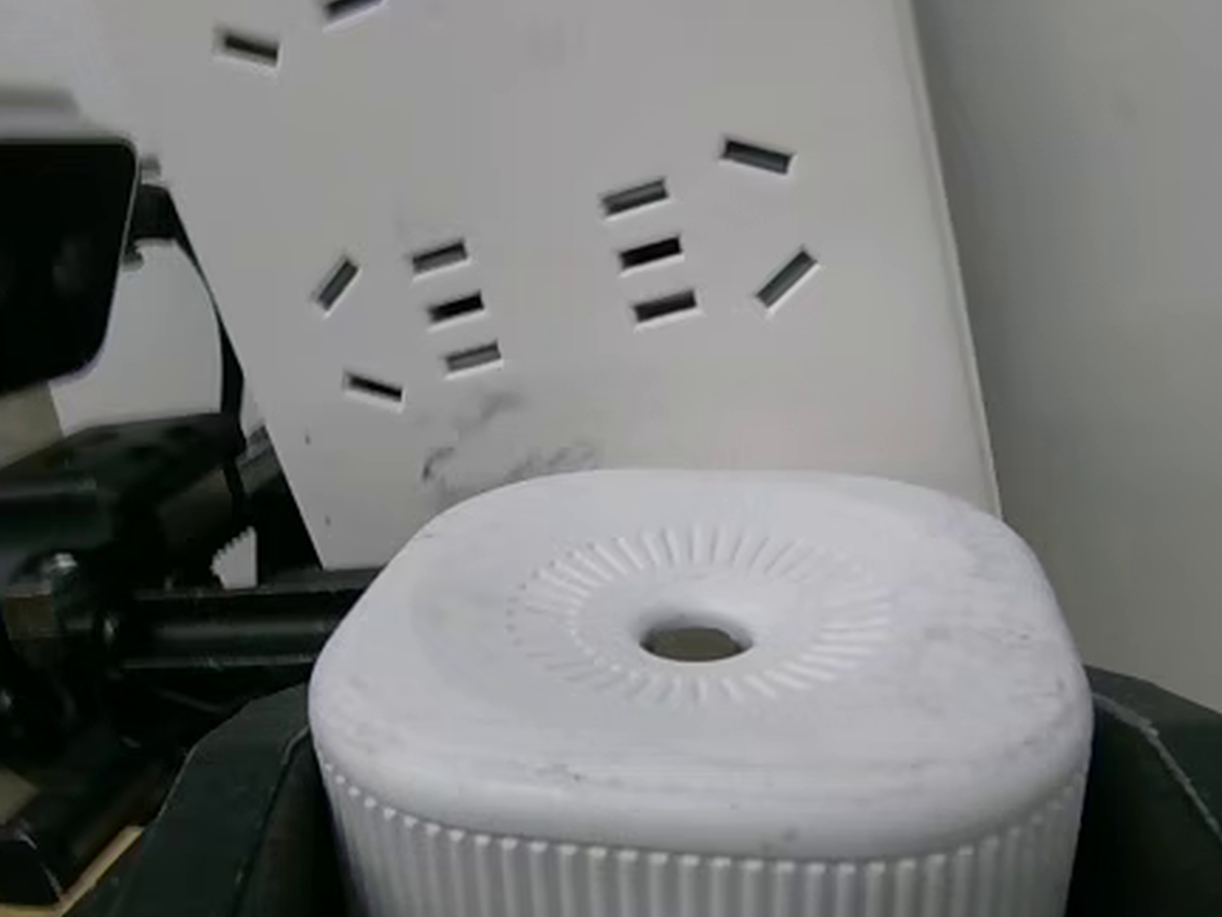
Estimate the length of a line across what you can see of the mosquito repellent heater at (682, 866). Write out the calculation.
Real span: about 5.0 cm
Edges: (343, 866), (1070, 866)
Span in the image = 1070 - 343 = 727 px
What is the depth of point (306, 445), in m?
0.140
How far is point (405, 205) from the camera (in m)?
0.121
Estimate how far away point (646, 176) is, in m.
0.114
